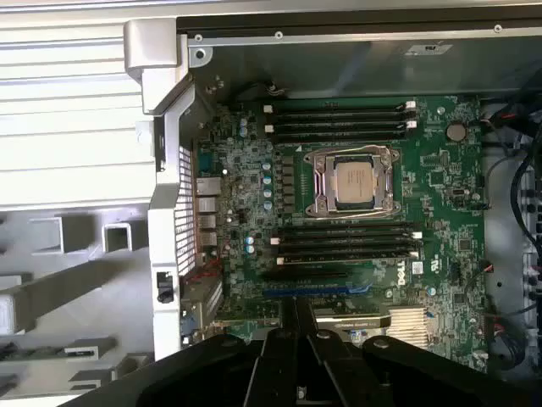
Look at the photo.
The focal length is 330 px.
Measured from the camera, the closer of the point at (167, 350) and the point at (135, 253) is the point at (167, 350).
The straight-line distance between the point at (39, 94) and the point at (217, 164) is 23 centimetres.
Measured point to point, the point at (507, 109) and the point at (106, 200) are 45 centimetres apart.
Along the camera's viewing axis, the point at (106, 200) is 38 centimetres out.
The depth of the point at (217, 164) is 36 centimetres.
